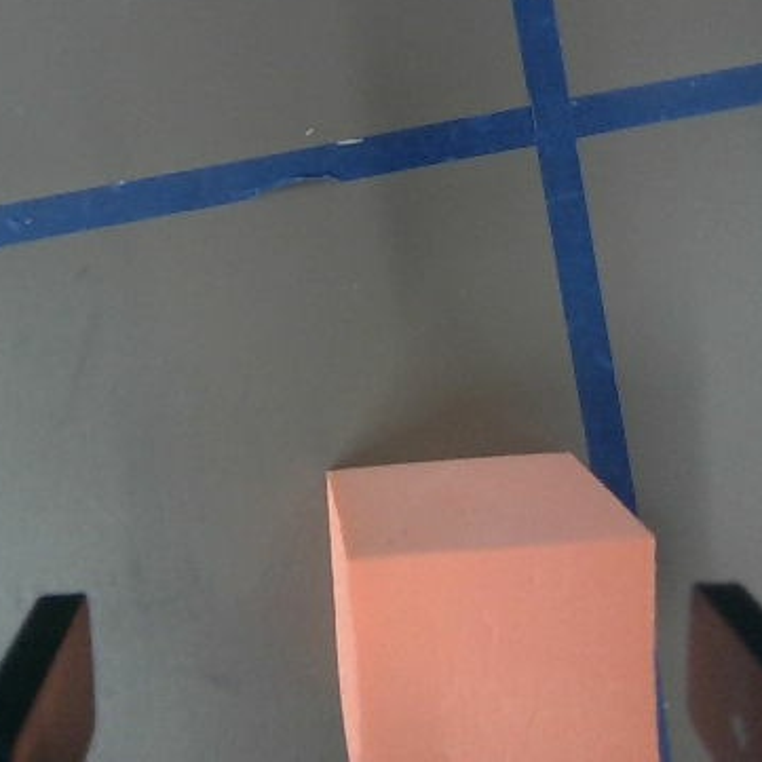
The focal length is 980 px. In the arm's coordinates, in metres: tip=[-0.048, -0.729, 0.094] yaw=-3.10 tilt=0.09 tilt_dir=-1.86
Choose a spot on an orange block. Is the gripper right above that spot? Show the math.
Orange block: at (490, 577)
Where the gripper would land: (371, 562)
Offset right in the image ≈ 0.023 m
Offset up in the image ≈ -0.003 m
Image right, in the arm's axes = (cos(yaw), sin(yaw)) = (cos(-3.10), sin(-3.10)) = (-0.999, -0.042)
Image up, in the arm's axes = (-sin(yaw), cos(yaw)) = (0.042, -0.999)
Move = offset right · image right + offset up · image up = 0.023 · (-0.999, -0.042) + (-0.003) · (0.042, -0.999) = (-0.023, 0.002) m
New position = tip + move = (-0.048, -0.729) + (-0.023, 0.002) = (-0.071, -0.727) m
Distance to move = √((-0.023)² + 0.002²) = 0.023 m
Lined up (within 0.02 m)? 0.023 ≥ 0.02, so no
